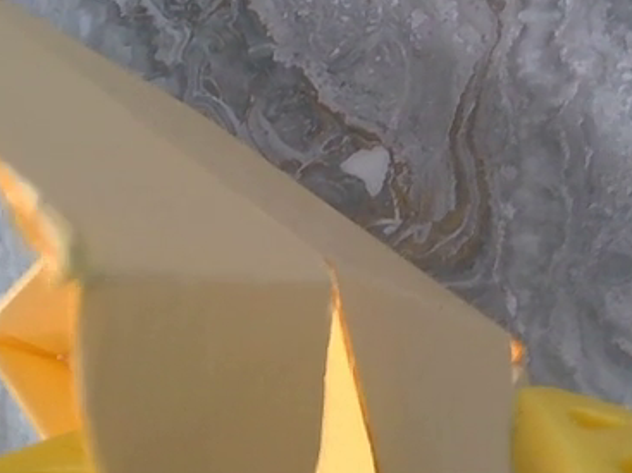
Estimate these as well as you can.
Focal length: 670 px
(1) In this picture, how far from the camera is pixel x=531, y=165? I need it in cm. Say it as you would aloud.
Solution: twenty-four centimetres
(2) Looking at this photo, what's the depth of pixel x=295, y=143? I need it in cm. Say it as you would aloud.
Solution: twenty-eight centimetres
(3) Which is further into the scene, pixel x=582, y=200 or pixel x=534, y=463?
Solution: pixel x=582, y=200
